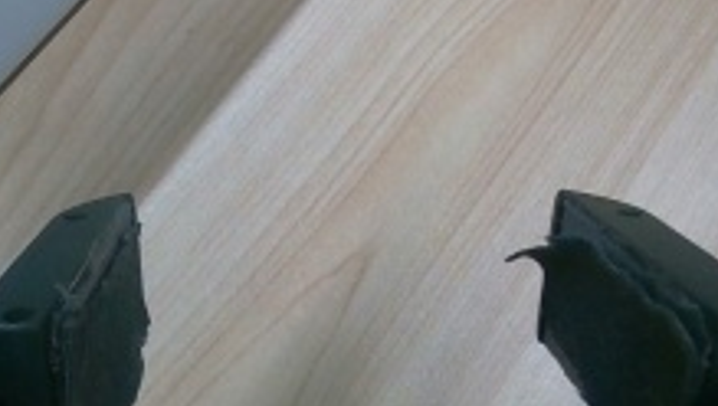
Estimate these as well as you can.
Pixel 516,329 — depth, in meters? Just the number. 0.165
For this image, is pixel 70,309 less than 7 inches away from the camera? Yep.
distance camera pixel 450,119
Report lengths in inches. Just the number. 7.1
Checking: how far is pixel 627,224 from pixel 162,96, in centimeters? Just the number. 11.7
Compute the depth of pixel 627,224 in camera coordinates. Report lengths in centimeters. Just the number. 9.5
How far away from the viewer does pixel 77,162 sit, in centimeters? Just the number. 16.5
